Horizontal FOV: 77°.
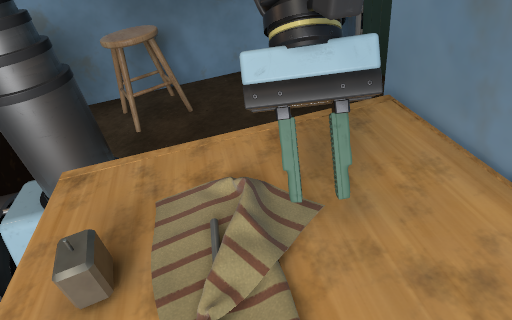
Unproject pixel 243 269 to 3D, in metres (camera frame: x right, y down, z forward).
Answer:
(-0.010, 0.085, 0.252)

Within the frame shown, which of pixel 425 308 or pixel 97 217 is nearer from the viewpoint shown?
pixel 425 308

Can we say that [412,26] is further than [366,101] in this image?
No

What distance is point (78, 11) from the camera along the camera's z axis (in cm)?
184.0

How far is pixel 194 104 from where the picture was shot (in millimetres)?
1904

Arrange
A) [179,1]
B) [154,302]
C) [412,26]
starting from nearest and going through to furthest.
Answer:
[154,302] → [412,26] → [179,1]

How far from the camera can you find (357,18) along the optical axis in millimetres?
1918

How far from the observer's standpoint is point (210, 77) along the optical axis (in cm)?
221.1

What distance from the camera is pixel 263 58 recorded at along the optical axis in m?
0.263

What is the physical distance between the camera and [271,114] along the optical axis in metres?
1.665

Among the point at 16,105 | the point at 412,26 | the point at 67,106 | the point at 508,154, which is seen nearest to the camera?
the point at 508,154

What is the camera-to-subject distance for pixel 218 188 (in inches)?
13.77

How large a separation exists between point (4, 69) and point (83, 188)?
30.5 centimetres

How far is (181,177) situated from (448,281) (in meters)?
0.280

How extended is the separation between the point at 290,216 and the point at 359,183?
0.269 ft

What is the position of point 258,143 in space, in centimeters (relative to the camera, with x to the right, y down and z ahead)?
(0.3, -2.1, 41.6)

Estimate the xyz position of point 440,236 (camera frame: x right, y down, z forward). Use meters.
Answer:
(0.151, 0.063, 0.264)

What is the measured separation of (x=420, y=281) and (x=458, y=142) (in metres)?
0.199

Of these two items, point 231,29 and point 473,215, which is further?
point 231,29

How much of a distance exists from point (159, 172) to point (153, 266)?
0.467 ft

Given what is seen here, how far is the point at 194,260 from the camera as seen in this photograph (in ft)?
0.920

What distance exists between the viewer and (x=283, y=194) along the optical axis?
1.083ft

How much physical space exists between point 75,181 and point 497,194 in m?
0.461
